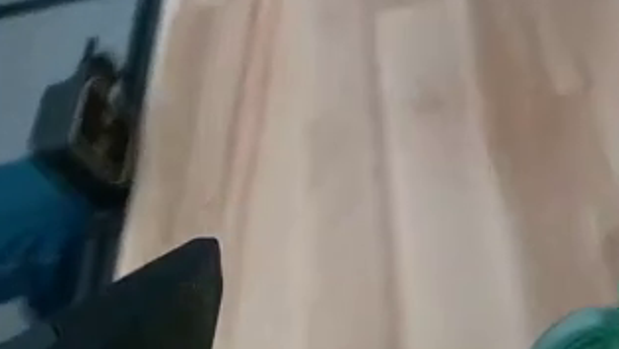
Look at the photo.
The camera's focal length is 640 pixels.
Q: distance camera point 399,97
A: It's roughly 33.6 cm from the lens.
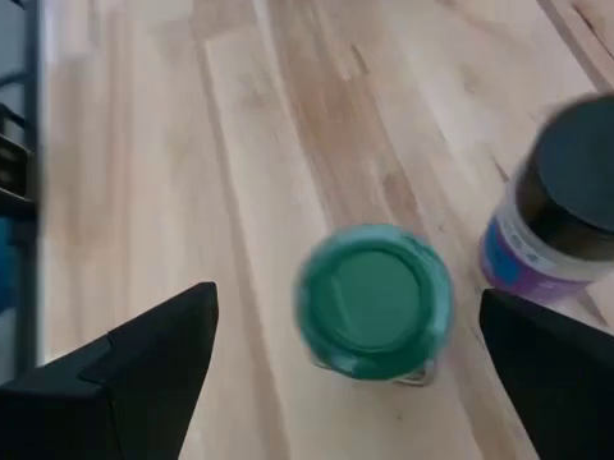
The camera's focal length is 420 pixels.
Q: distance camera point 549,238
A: It's roughly 12.4 cm from the lens.
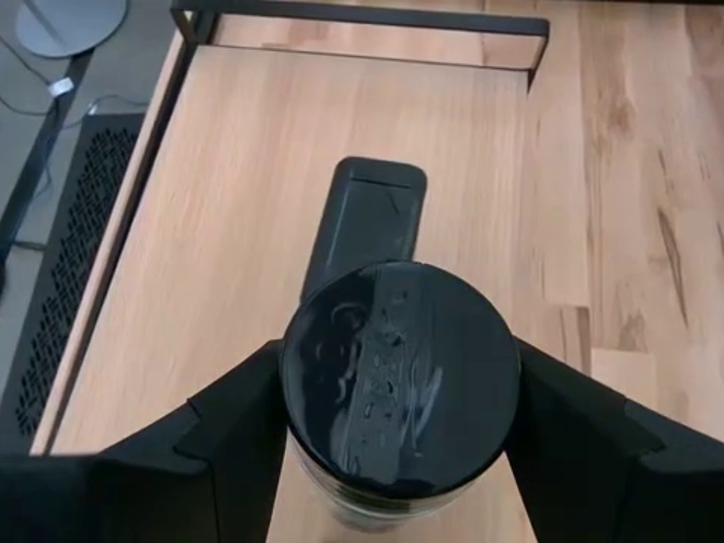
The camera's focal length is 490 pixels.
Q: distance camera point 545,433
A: It's roughly 8.0 cm from the lens.
